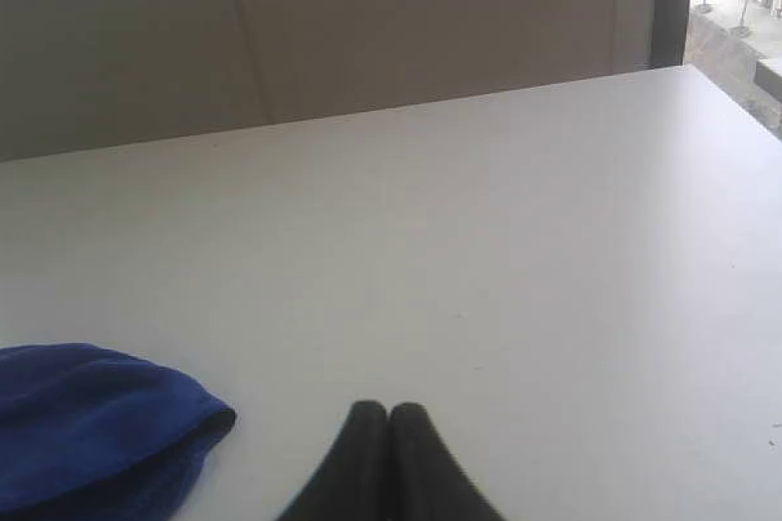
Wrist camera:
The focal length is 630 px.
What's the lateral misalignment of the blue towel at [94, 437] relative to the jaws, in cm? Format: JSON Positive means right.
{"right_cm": -14.9}

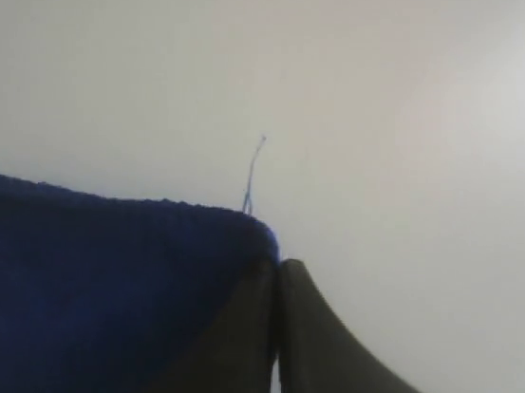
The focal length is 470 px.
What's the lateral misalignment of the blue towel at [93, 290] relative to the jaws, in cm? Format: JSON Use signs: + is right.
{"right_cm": -5.4}

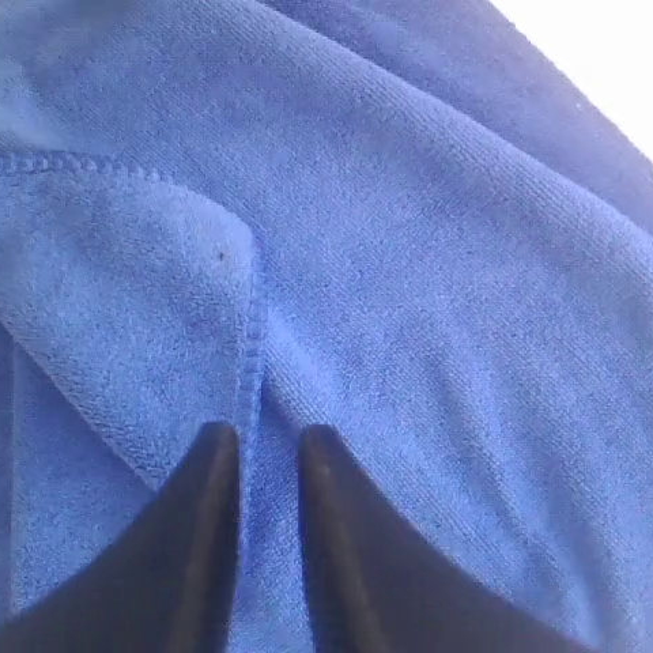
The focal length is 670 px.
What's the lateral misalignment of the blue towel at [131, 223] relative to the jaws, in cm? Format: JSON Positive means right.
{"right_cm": -3.7}

